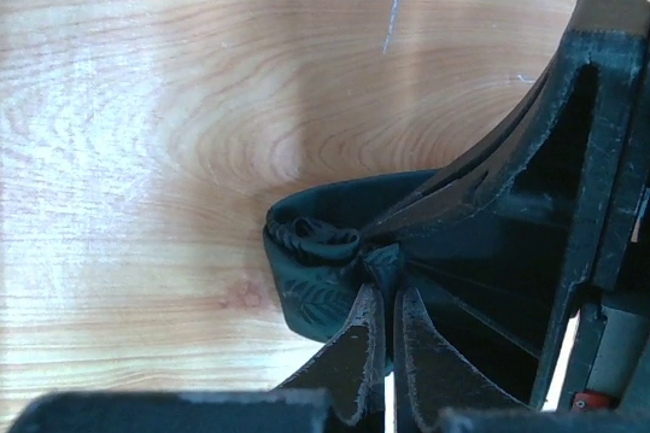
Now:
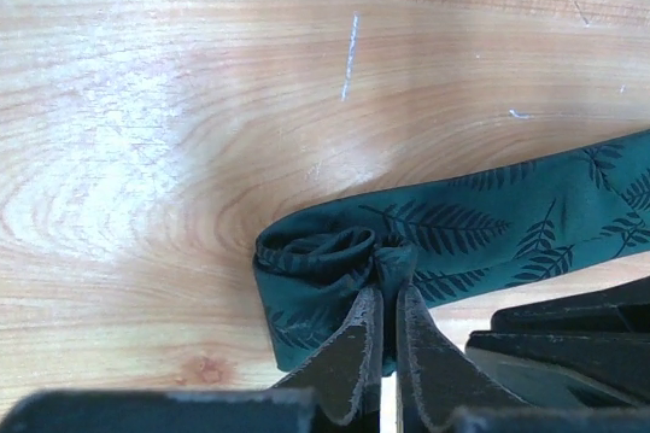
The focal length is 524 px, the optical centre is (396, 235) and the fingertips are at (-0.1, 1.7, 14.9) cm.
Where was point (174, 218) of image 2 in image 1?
[234, 144]
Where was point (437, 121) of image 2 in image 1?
[459, 78]
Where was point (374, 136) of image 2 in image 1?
[408, 86]
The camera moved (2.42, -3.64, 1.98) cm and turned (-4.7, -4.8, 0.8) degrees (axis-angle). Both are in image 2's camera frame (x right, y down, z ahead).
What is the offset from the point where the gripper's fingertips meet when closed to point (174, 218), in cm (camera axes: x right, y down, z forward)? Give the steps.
Match in image 1: (234, 144)
Lens distortion: small
Without the rotation = (234, 144) rotated by (4.7, 4.8, -0.8) degrees = (277, 103)
Disparity in y = 103 - 218 = -115 px
Pixels from centre = 103 - 235 = -132 px
Depth = (focal length * move down - pixels from centre * move ahead) / disparity = (524 * (-3.64) - (-132) * 1.98) / (-115) = (-1907.36 - (-261.36)) / (-115) = -1646 / (-115) = 14.3 cm
Right of the camera = (x - centre x) * depth / focal length = (174 - 396) * 14.3 / 524 = -6.1 cm
Down from the camera = (y - centre y) * depth / focal length = (218 - 235) * 14.3 / 524 = -0.5 cm
From the fingertips = (right, down, depth) - fingertips = (-6.1, -0.5, 14.3) - (-0.1, 1.7, 14.9) = (-6.0, -2.2, -0.6) cm
Between the fingers? no
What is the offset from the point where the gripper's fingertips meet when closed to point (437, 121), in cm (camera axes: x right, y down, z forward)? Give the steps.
Match in image 1: (459, 78)
Lens distortion: small
Without the rotation = (459, 78) rotated by (4.7, 4.8, -0.8) degrees = (504, 26)
Disparity in y = 26 - 121 = -95 px
Pixels from centre = 26 - 235 = -209 px
Depth = (focal length * move down - pixels from centre * move ahead) / disparity = (524 * (-3.64) - (-209) * 1.98) / (-95) = (-1907.36 - (-413.82)) / (-95) = -1493.54 / (-95) = 15.7 cm
Right of the camera = (x - centre x) * depth / focal length = (437 - 396) * 15.7 / 524 = 1.2 cm
Down from the camera = (y - centre y) * depth / focal length = (121 - 235) * 15.7 / 524 = -3.4 cm
From the fingertips = (right, down, depth) - fingertips = (1.2, -3.4, 15.7) - (-0.1, 1.7, 14.9) = (1.3, -5.1, 0.8) cm
Between the fingers? no
